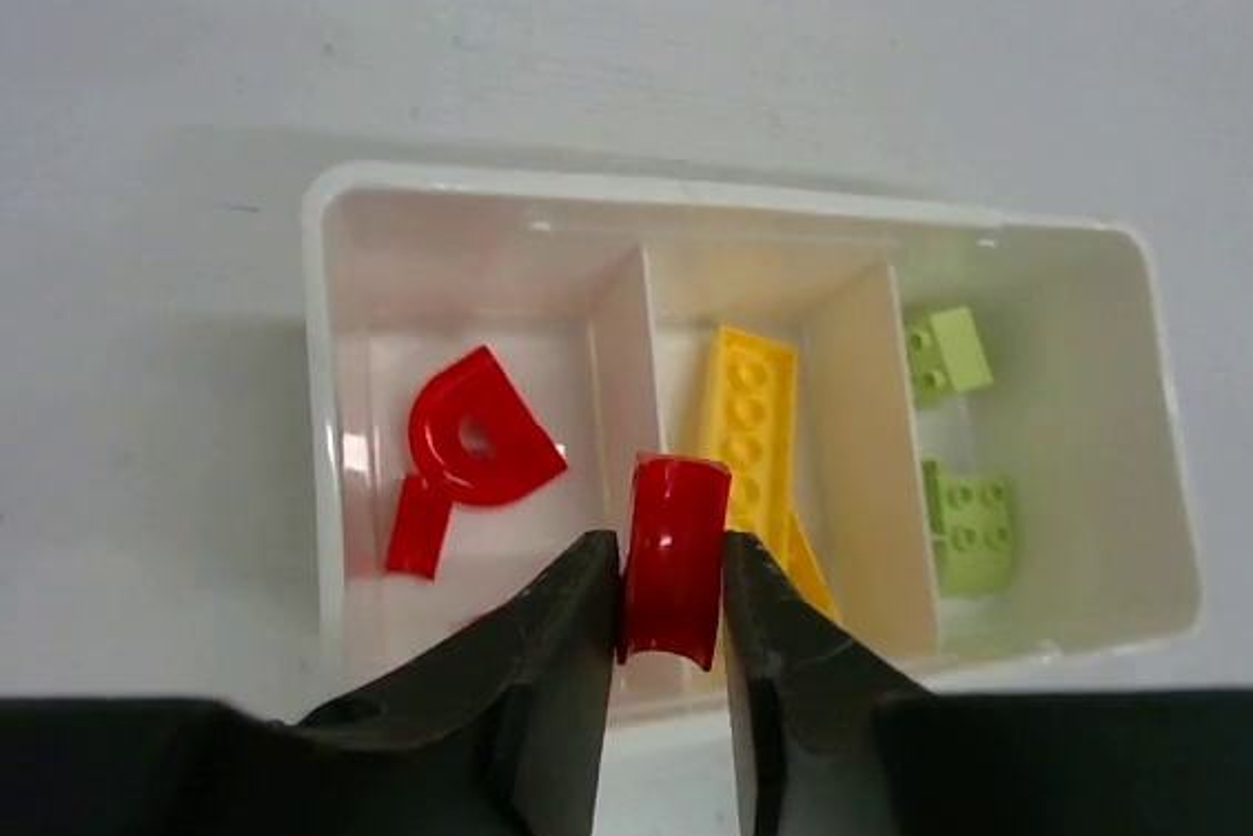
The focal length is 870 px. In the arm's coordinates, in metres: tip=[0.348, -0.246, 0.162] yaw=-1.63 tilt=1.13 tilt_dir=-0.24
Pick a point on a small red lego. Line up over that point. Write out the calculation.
Small red lego: pixel (677, 493)
Spot straight below the gripper: (680, 550)
Gap right in the image ~ -0.005 m
Gap up in the image ~ 0.009 m
Image right, in the arm's axes = (cos(yaw), sin(yaw)) = (cos(-1.63), sin(-1.63)) = (-0.059, -0.998)
Image up, in the arm's axes = (-sin(yaw), cos(yaw)) = (0.998, -0.059)
Move = gap right * image right + gap up * image up = -0.005 * (-0.059, -0.998) + 0.009 * (0.998, -0.059) = (0.009, 0.004) m
Goal = tip + move = (0.348, -0.246) + (0.009, 0.004) = (0.357, -0.242) m
Distance to move = sqrt(0.009**2 + 0.004**2) = 0.010 m
Lined up before the move (within 0.02 m)? 0.010 < 0.02, so yes
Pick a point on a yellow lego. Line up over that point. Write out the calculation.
Yellow lego: pixel (746, 415)
Spot straight below the gripper: (680, 550)
Gap right in the image ~ 0.069 m
Gap up in the image ~ 0.062 m
Image right, in the arm's axes = (cos(yaw), sin(yaw)) = (cos(-1.63), sin(-1.63)) = (-0.059, -0.998)
Image up, in the arm's axes = (-sin(yaw), cos(yaw)) = (0.998, -0.059)
Move = gap right * image right + gap up * image up = 0.069 * (-0.059, -0.998) + 0.062 * (0.998, -0.059) = (0.058, -0.073) m
Goal = tip + move = (0.348, -0.246) + (0.058, -0.073) = (0.406, -0.319) m
Distance to move = sqrt(0.058**2 + (-0.073)**2) = 0.093 m
Lined up before the move (within 0.02 m)? 0.093 >= 0.02, so no
